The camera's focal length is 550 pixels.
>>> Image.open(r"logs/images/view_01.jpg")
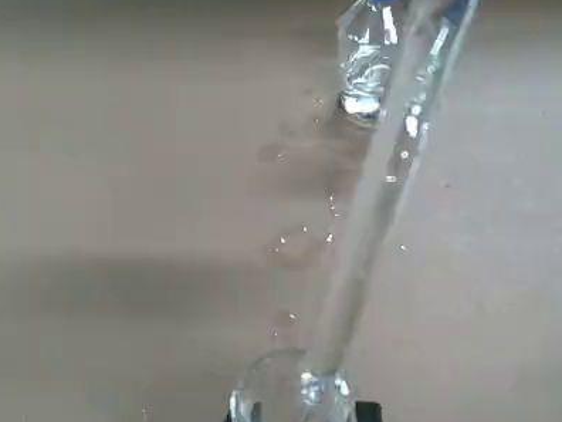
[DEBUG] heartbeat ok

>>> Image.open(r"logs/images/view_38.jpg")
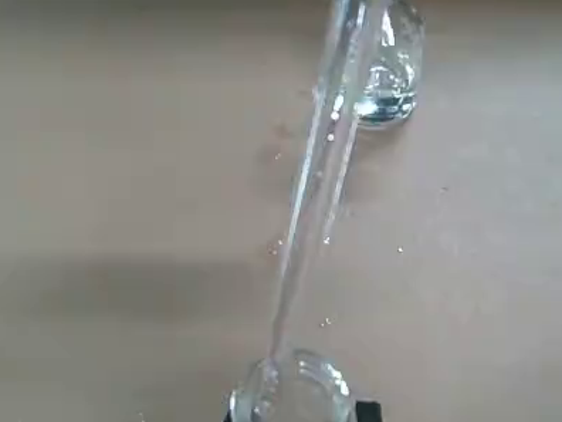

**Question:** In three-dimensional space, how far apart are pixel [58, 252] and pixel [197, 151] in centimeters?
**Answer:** Roughly 11.1 cm

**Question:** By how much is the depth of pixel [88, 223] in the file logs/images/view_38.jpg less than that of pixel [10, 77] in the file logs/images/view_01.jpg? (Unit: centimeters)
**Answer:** 10.5 cm

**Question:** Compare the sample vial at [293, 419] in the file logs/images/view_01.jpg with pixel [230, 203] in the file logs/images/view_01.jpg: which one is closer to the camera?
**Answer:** The sample vial at [293, 419] in the file logs/images/view_01.jpg

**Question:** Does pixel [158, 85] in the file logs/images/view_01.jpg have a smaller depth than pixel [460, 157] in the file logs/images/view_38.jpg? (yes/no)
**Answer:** No

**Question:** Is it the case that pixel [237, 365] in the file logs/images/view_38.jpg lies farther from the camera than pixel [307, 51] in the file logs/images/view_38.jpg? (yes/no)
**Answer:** No

